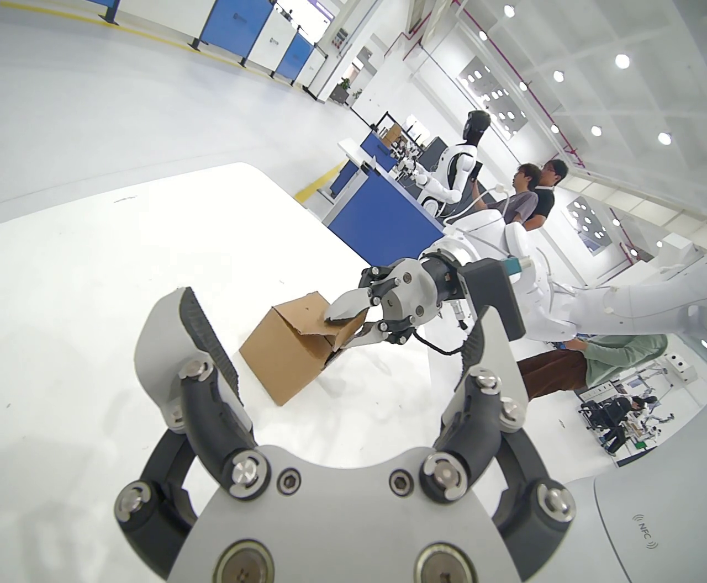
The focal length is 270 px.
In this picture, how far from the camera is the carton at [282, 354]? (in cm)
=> 26.9 centimeters, roughly.
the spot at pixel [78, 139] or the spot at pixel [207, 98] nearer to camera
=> Should be the spot at pixel [78, 139].
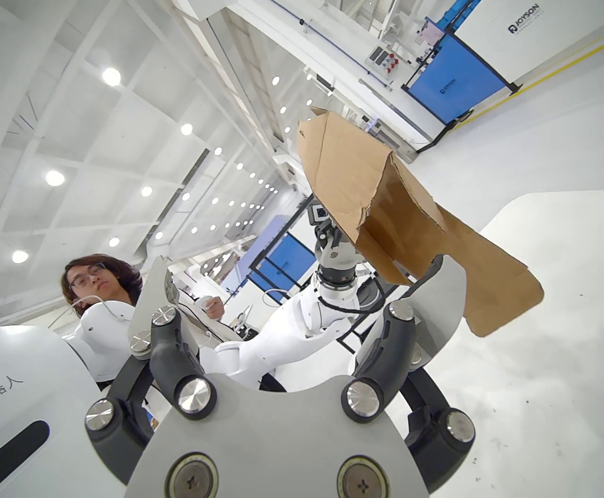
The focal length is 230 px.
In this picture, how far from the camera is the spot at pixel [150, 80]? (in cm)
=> 312.5 centimeters, roughly.
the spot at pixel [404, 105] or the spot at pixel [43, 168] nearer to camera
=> Should be the spot at pixel [43, 168].
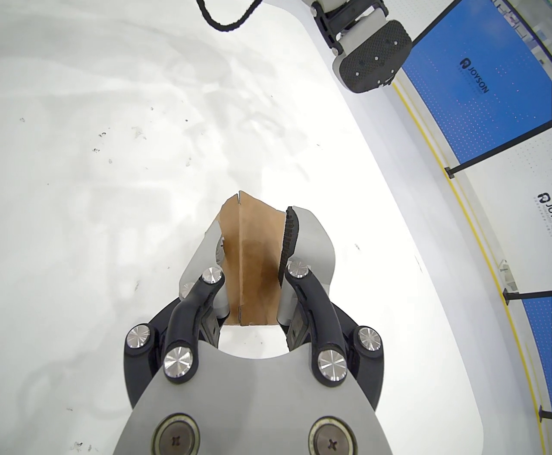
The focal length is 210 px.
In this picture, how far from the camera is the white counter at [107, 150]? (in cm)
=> 21.3 centimeters, roughly.
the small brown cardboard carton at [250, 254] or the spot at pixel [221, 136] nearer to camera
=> Should be the small brown cardboard carton at [250, 254].
